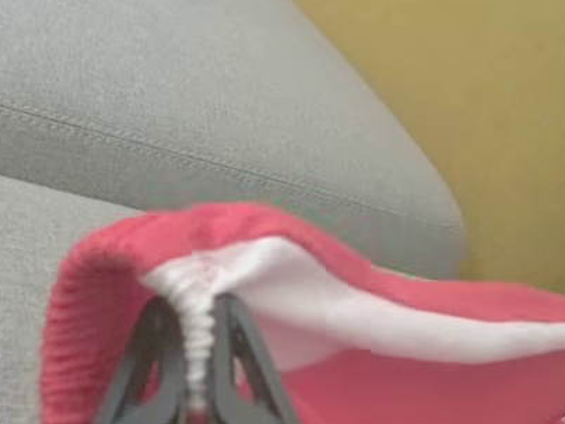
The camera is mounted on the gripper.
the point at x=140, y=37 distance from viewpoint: 549 mm
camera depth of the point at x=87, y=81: 473 mm
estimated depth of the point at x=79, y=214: 305 mm
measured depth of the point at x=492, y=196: 712 mm
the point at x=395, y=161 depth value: 641 mm
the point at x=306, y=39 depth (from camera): 821 mm
